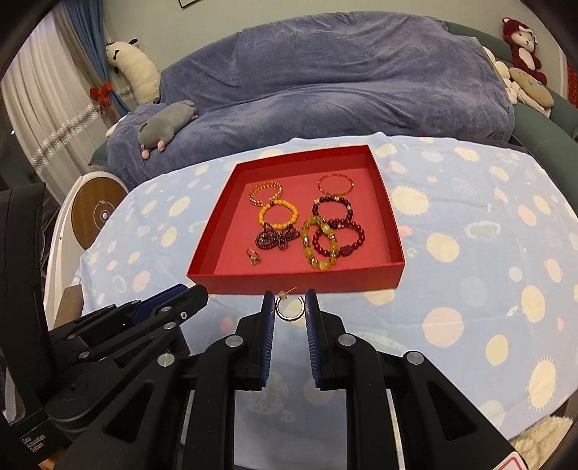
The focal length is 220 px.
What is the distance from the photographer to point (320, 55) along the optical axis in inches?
35.35

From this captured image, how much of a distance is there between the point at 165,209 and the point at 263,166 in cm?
26.1

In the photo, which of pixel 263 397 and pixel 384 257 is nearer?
pixel 263 397

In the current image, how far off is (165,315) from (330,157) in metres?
0.347

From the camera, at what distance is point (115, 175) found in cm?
100.5

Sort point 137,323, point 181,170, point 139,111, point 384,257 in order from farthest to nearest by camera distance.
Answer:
1. point 139,111
2. point 181,170
3. point 384,257
4. point 137,323

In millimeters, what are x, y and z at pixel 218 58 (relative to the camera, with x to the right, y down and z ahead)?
(-478, -1228, 1052)

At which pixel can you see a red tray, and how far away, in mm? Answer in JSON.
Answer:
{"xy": [296, 284], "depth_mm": 229}

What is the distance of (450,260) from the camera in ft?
0.728

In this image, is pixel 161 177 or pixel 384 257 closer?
pixel 384 257

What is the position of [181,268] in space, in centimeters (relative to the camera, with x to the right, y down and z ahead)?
(-17.3, 3.9, 32.5)

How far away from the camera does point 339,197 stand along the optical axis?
33.6 cm

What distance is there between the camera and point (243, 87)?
1.093 m

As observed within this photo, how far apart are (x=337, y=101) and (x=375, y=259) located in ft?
2.649

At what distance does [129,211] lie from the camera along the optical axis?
1.728 ft

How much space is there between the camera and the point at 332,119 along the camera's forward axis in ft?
2.584

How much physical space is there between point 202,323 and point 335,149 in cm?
33.3

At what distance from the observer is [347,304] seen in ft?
0.745
